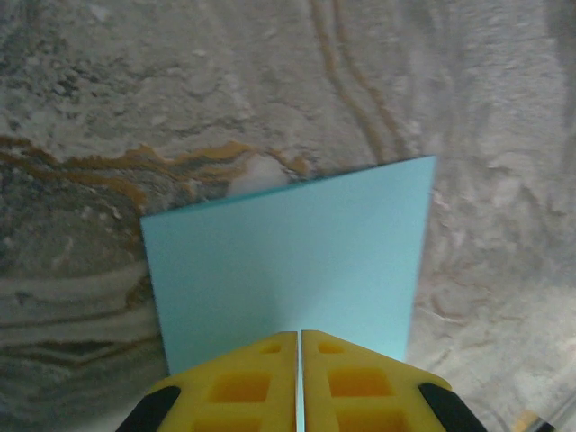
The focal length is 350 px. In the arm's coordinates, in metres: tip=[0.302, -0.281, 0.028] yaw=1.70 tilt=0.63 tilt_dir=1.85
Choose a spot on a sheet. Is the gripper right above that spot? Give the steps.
Sheet: pixel (288, 252)
Going straight down, the gripper lands at: (269, 322)
Gap right in the picture ~ 0.007 m
Gap up in the picture ~ 0.021 m
Picture right, in the arm's axes = (cos(yaw), sin(yaw)) = (cos(1.70), sin(1.70)) = (-0.129, 0.992)
Picture up, in the arm's axes = (-sin(yaw), cos(yaw)) = (-0.992, -0.129)
Move = gap right * picture right + gap up * picture up = 0.007 * (-0.129, 0.992) + 0.021 * (-0.992, -0.129) = (-0.022, 0.004) m
Target = tip + move = (0.302, -0.281) + (-0.022, 0.004) = (0.280, -0.277) m
Distance to move = sqrt((-0.022)**2 + 0.004**2) = 0.022 m
Lined up (within 0.02 m)? 0.022 >= 0.02, so no
